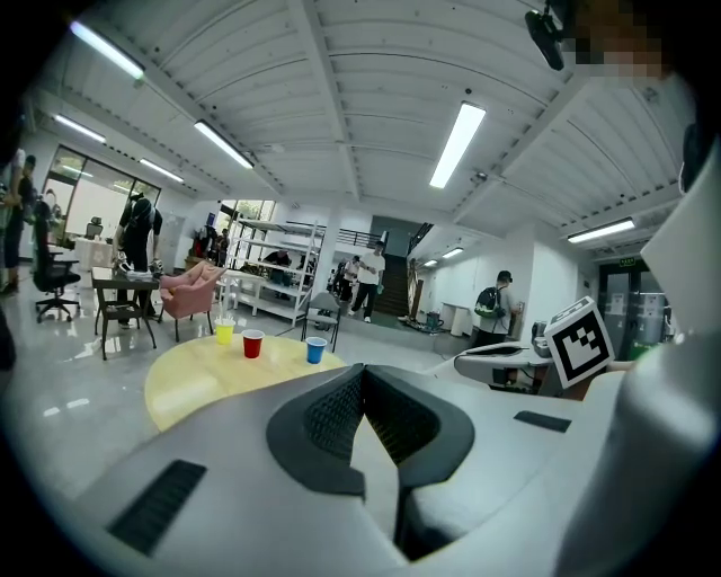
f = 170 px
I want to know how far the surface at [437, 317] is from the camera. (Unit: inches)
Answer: 181.8 inches
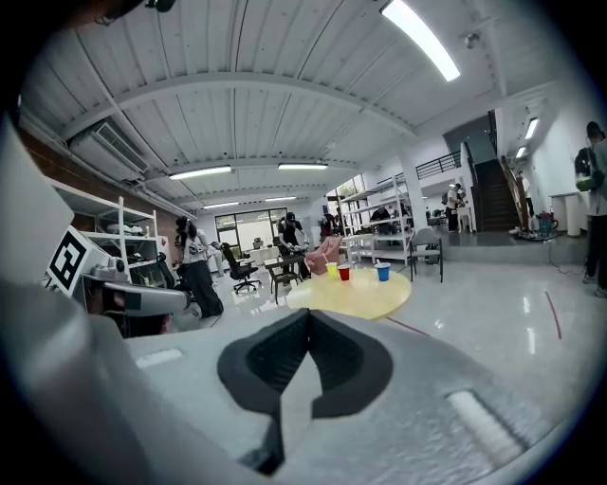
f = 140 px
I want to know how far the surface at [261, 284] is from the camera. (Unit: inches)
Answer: 133.3 inches
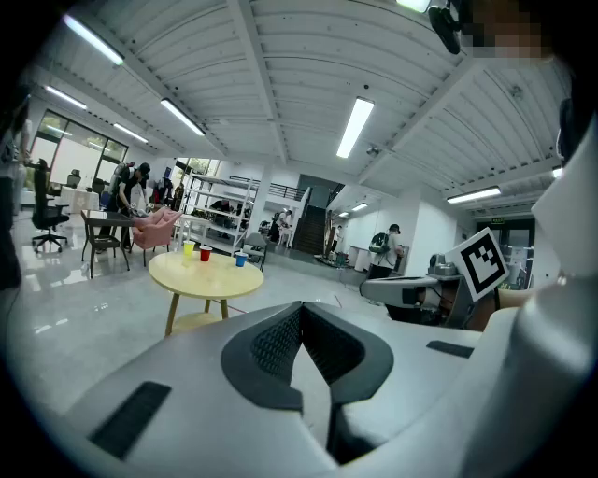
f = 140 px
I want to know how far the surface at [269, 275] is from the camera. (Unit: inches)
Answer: 116.7 inches
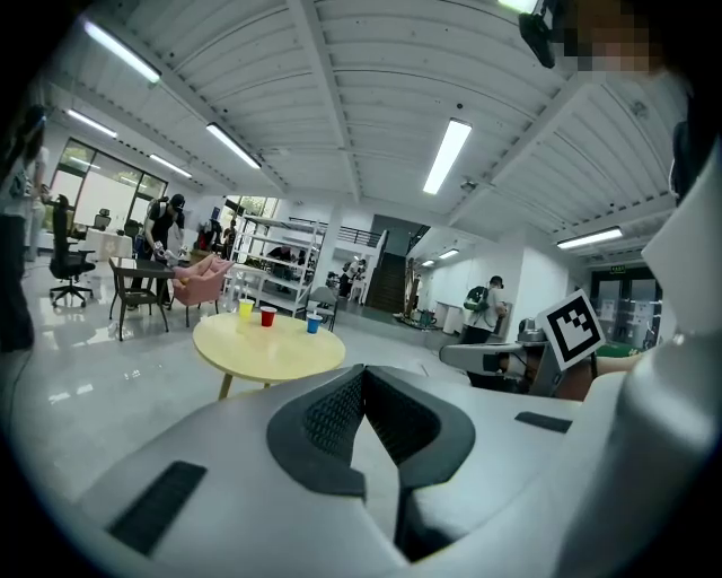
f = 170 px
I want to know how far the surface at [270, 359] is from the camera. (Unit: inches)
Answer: 18.7 inches
